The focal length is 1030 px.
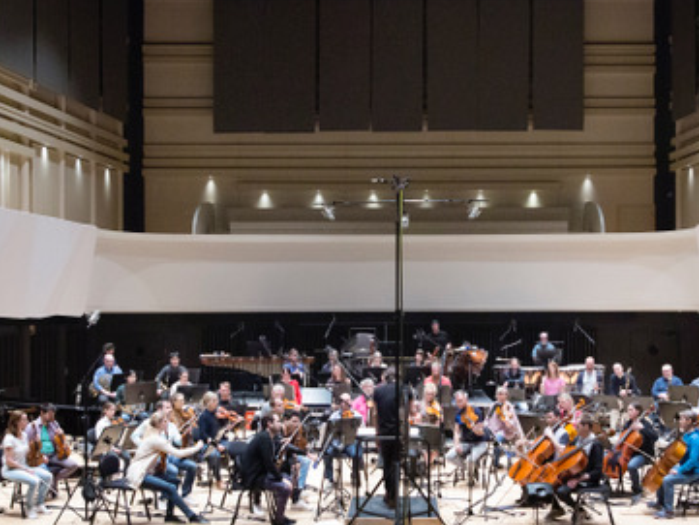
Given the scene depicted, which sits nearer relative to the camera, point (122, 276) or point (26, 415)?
point (26, 415)

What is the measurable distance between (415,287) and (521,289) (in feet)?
7.91

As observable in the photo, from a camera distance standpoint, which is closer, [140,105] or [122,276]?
[122,276]

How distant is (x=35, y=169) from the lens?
22.6m

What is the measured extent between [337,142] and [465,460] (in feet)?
45.6

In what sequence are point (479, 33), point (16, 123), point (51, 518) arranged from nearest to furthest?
point (51, 518)
point (16, 123)
point (479, 33)

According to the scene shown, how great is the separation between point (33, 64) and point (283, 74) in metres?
6.95

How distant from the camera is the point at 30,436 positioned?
13619 millimetres

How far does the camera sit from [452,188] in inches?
1082

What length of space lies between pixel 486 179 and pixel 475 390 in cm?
829

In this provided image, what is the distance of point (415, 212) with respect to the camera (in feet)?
90.7

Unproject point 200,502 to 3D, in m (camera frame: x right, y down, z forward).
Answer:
(-2.00, 3.23, 13.84)

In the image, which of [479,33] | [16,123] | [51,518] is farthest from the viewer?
[479,33]

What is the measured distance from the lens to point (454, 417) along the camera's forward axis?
13.6 metres

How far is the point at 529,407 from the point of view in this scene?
16249 millimetres

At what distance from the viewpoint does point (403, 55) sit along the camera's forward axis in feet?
88.4

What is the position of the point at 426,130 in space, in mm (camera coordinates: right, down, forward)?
(2049, -3454, 27258)

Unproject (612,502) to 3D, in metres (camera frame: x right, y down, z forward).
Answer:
(3.50, 3.19, 13.36)

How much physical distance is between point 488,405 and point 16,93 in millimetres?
11918

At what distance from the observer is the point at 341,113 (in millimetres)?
27026

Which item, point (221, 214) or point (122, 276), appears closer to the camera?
point (122, 276)

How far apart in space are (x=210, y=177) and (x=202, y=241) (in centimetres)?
509

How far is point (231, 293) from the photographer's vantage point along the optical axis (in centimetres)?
2322
